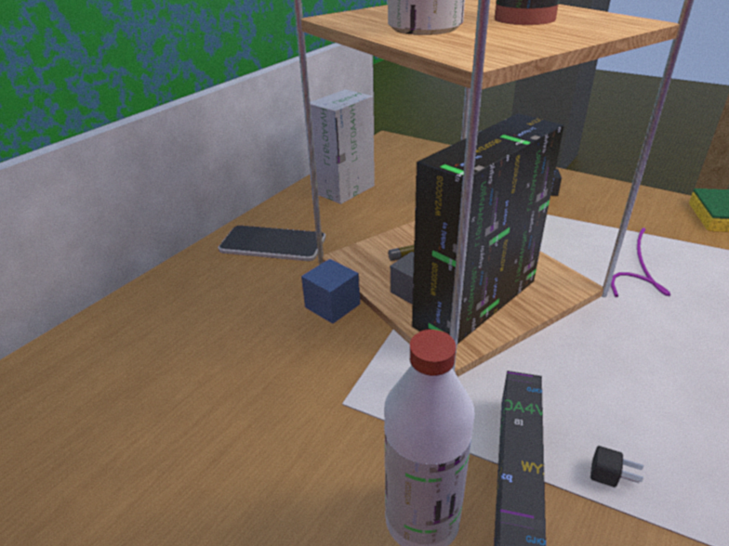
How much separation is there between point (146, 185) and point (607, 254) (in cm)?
67.6

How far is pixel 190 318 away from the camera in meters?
0.697

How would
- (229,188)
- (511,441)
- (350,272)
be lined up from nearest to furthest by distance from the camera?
1. (511,441)
2. (350,272)
3. (229,188)

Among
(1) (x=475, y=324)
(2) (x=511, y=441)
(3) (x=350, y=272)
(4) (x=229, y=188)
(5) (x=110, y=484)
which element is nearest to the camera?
(2) (x=511, y=441)

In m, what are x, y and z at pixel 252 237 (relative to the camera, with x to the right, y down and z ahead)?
(-0.176, -0.056, 0.840)

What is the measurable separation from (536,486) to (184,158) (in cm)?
66.1

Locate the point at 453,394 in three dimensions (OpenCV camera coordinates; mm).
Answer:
(59, 81, 359)

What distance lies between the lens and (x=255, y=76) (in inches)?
34.89

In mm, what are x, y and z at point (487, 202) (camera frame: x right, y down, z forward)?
(123, -70, 536)

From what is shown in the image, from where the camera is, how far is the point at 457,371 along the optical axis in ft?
1.940

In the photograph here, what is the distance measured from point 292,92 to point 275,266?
37.0cm

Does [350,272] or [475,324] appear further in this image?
[350,272]

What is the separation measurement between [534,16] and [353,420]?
44.1 cm

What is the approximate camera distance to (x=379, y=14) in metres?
0.601

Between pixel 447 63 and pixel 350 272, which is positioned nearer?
pixel 447 63

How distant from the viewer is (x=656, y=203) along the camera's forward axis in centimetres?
90.6

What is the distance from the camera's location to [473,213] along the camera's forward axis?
524mm

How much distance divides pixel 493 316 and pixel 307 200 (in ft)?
1.418

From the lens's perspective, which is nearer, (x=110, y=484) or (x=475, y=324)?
(x=110, y=484)

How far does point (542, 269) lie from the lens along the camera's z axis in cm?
73.6

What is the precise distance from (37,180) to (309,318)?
0.367 m

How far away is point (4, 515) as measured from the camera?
480mm

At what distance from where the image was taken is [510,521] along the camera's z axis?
41.2 centimetres
